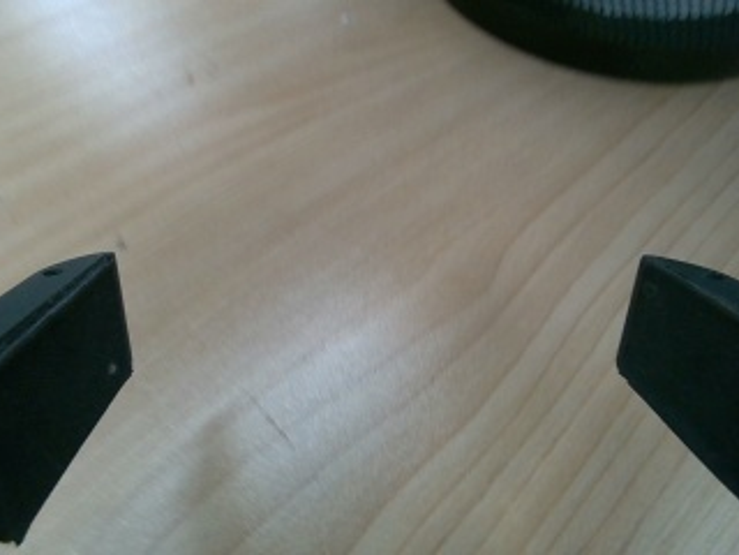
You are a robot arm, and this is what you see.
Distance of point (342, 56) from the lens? It's 206 mm away.
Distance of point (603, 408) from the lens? It's 139 mm away.
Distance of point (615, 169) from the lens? It's 183 mm away.
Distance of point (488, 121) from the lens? It's 192 mm away.
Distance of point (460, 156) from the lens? It's 182 mm away.
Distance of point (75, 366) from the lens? It's 75 mm away.
